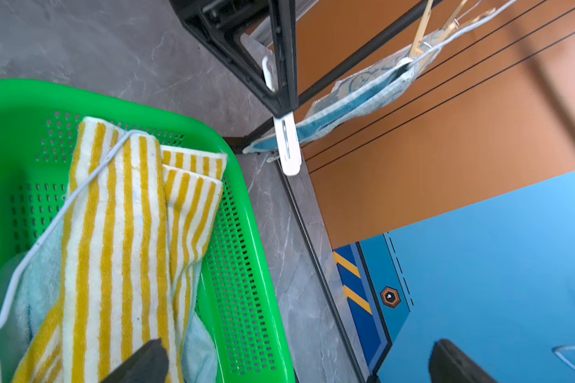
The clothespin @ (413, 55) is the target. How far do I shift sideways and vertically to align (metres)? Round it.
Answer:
Right 0.11 metres / up 0.09 metres.
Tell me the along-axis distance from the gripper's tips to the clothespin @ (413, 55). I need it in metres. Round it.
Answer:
0.24 metres.
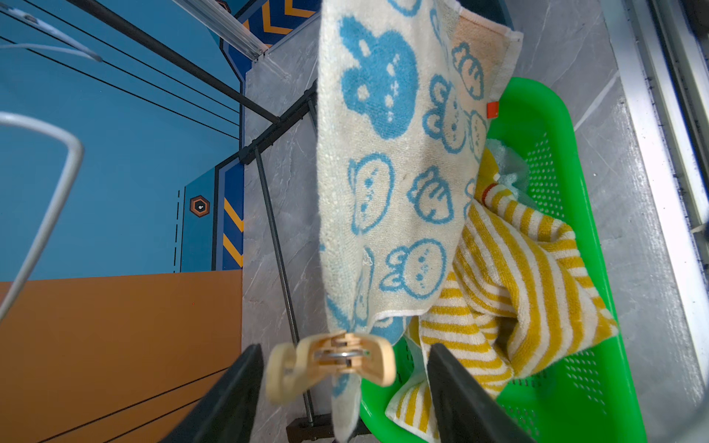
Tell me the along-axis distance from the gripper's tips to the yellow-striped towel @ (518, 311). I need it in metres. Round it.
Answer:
0.09 metres.
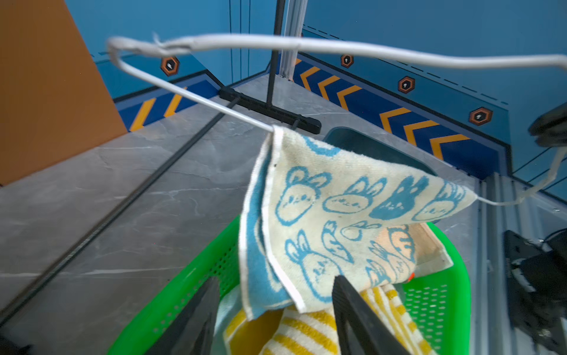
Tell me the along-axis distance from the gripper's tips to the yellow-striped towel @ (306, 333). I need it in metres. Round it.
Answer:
0.04 metres.
